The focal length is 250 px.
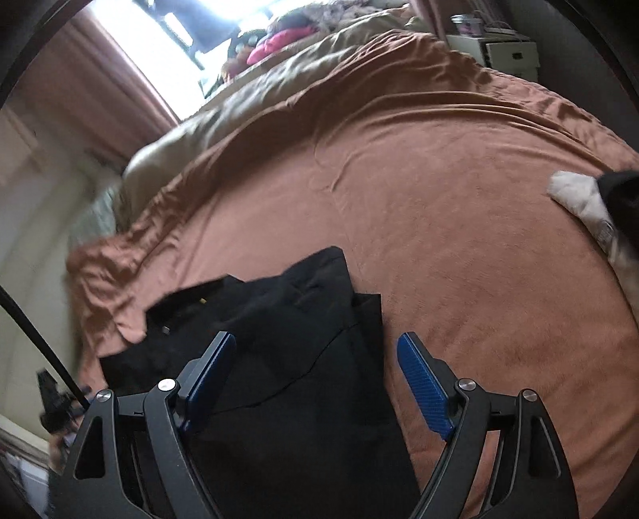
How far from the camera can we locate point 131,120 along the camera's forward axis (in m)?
0.968

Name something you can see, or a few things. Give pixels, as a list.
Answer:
- bed [459, 223]
- pale cabinet [507, 52]
- bright window [159, 36]
- reddish curtain [100, 88]

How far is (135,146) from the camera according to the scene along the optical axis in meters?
1.098

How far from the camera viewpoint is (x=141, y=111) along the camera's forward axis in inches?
37.43
